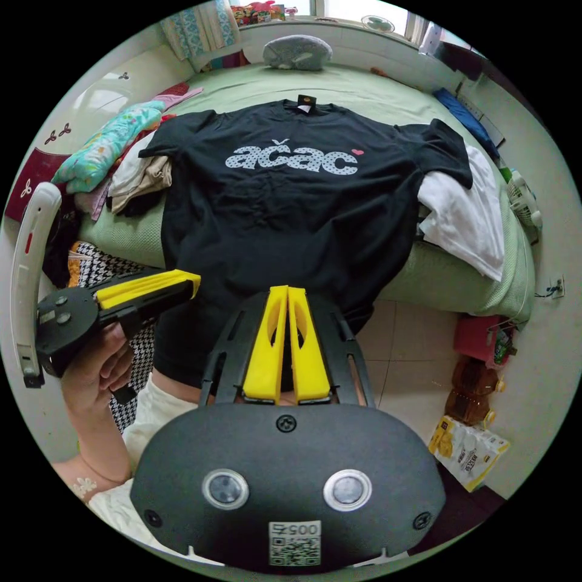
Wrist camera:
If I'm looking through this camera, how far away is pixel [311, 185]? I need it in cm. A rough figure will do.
32 centimeters.
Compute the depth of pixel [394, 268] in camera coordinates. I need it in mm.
307 millimeters.
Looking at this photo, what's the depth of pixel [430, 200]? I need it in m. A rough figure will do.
0.23 meters.
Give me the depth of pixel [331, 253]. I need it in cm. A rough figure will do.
30 centimeters.
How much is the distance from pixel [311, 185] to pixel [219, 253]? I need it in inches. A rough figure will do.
9 inches.
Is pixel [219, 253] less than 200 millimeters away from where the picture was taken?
No.
